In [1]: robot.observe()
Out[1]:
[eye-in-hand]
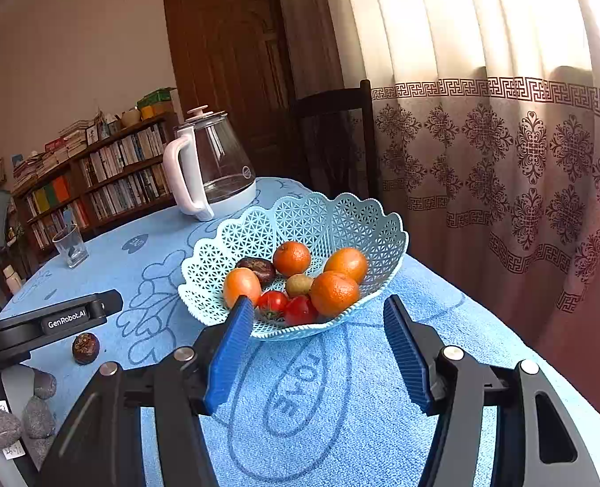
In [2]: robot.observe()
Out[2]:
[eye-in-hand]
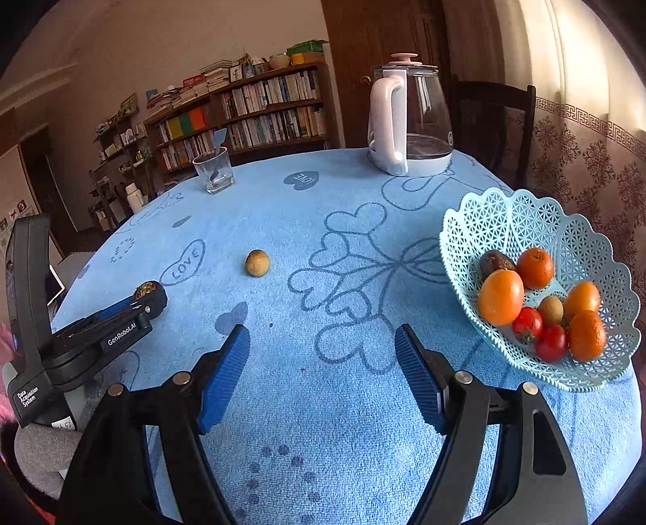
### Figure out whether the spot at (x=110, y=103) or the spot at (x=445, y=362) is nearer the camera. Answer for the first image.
the spot at (x=445, y=362)

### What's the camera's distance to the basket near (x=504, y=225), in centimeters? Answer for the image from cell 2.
20.6 centimetres

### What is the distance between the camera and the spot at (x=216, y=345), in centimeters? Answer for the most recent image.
18.9 centimetres

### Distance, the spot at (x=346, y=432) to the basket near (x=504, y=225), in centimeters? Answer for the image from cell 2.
24.1 centimetres

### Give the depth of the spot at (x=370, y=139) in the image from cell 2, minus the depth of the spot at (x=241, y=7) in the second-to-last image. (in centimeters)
-94.0 centimetres

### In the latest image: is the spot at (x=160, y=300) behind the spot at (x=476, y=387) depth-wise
yes

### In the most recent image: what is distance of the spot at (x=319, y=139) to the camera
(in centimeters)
152.3 centimetres

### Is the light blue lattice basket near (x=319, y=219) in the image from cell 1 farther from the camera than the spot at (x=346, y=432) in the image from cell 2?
yes

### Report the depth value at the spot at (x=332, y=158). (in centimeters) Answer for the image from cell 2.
46.5 centimetres

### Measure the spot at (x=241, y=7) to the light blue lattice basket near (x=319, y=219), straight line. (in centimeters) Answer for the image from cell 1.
197.4 centimetres

